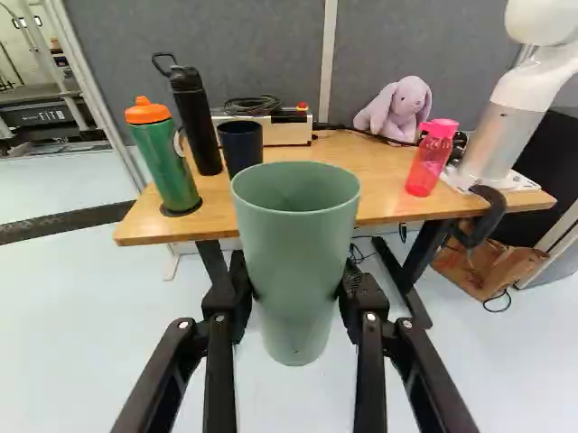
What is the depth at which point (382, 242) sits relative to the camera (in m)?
1.334

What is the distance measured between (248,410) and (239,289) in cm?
84.6

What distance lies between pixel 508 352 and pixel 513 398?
0.616 feet

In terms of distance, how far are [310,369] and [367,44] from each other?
4.104 feet

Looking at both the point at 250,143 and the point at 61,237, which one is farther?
the point at 61,237

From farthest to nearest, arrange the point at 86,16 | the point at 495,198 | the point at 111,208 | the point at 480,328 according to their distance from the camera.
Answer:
the point at 111,208
the point at 480,328
the point at 86,16
the point at 495,198

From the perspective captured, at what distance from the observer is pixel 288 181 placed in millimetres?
157

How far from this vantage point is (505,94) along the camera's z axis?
1.545 feet

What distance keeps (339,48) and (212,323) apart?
3.259ft

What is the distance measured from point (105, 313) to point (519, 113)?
5.297ft

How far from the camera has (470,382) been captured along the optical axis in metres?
0.823

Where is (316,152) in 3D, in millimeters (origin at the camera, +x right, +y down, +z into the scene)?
(67, -255, 746)

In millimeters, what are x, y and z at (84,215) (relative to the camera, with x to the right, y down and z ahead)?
(-1522, -75, 1517)

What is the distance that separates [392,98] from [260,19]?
0.511 metres

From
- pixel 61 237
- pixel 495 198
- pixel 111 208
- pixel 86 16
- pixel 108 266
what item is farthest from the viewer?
pixel 111 208

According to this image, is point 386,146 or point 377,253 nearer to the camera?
point 386,146

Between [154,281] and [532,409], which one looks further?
[154,281]

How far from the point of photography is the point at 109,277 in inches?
44.39

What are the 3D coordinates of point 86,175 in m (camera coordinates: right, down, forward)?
(-1.939, -0.462, 1.946)

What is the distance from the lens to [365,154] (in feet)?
2.414

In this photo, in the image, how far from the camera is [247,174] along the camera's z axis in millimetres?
137

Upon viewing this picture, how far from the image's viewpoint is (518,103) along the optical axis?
0.456 m

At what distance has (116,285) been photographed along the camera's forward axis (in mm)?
1091
